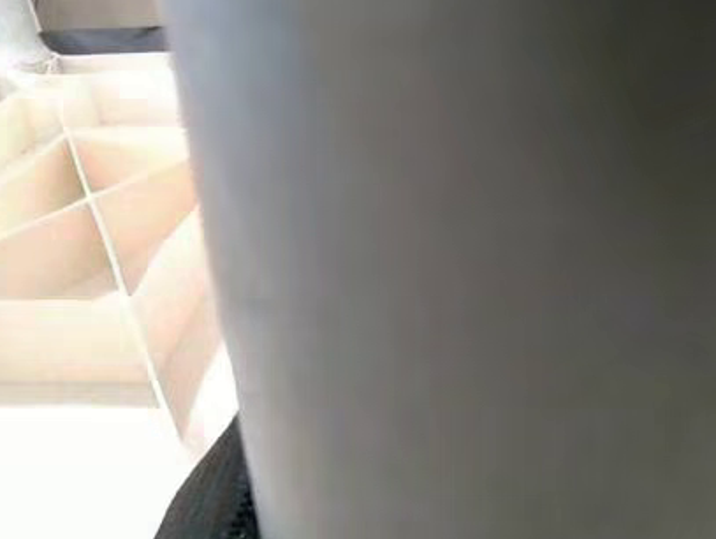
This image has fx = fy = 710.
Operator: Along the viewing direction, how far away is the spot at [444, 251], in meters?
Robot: roughly 0.045 m
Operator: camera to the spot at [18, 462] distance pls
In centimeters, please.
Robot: roughly 22.2 cm
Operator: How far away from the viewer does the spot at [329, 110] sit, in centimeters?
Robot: roughly 4.4 cm
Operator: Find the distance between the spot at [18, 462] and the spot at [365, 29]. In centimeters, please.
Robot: roughly 21.9 cm
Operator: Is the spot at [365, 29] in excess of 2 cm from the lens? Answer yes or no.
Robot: yes
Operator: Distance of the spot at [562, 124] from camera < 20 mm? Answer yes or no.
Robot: no
